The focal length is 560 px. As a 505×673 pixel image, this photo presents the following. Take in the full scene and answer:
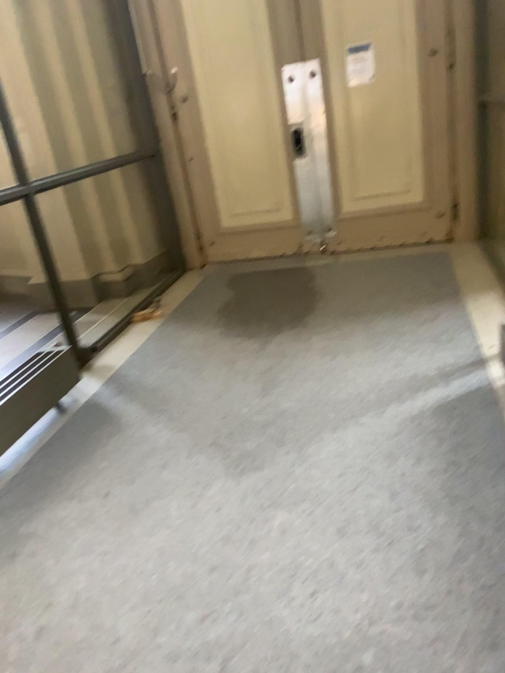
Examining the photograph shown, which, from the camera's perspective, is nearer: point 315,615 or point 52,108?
point 315,615

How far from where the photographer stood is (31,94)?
4.20 m

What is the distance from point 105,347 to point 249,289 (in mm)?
1305

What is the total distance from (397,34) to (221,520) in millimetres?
3989

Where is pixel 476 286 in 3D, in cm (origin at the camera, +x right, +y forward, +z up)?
(150, 376, 32)

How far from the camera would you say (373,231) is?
16.3ft

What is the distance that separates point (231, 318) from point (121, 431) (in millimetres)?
1456

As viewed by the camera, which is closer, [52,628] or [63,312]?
[52,628]

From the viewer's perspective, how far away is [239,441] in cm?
252

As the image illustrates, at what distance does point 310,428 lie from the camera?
2531 millimetres

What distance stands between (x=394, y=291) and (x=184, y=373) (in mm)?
1662

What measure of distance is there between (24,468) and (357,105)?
3.76 m

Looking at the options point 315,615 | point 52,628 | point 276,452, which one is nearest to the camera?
point 315,615

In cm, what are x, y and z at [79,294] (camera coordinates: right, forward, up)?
(-156, 497, 36)

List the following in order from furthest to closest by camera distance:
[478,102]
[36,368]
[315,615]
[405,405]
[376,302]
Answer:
[478,102], [376,302], [36,368], [405,405], [315,615]

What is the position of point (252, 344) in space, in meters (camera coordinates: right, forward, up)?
(-0.01, 3.51, -0.06)

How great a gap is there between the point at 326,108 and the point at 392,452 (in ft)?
11.3

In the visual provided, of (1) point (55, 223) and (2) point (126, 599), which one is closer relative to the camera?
(2) point (126, 599)

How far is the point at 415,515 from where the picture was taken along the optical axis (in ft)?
6.29

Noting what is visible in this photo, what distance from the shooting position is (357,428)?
2471 mm

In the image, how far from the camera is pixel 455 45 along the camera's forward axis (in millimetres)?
4305

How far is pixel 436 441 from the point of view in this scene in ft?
7.48

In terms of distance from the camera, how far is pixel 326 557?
1803 millimetres
